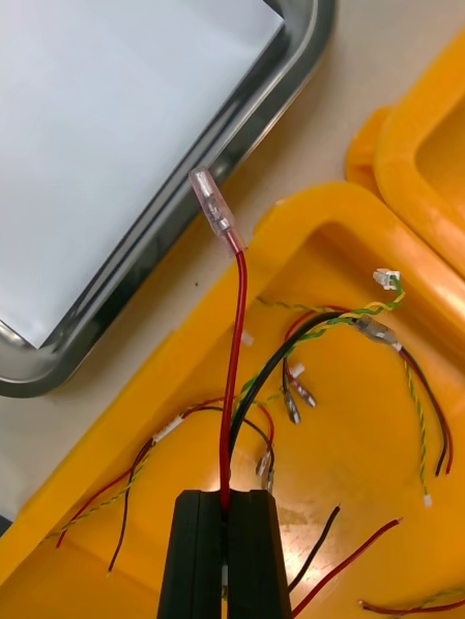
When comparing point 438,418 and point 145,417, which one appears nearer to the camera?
point 145,417

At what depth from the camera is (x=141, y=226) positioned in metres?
0.210

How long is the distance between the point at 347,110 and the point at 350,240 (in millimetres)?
78

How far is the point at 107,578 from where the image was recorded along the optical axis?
0.282 m

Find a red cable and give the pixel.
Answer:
(236, 356)

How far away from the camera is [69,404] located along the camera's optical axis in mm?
253

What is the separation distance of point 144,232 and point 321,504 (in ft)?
0.686

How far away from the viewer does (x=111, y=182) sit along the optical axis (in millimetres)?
207

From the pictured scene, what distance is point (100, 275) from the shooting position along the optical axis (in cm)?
22.0

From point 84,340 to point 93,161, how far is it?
0.090 m

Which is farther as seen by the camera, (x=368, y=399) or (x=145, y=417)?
(x=368, y=399)

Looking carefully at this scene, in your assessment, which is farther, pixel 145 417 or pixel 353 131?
pixel 353 131

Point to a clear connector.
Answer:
[213,212]

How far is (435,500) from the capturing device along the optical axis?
27.3 cm

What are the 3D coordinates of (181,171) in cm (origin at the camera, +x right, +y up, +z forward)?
(-2.5, 6.9, 20.2)

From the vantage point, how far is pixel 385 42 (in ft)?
0.631

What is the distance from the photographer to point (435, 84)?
0.453ft

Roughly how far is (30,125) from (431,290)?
0.657 feet

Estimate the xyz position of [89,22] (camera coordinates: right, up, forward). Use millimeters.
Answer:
(-66, 134, 185)
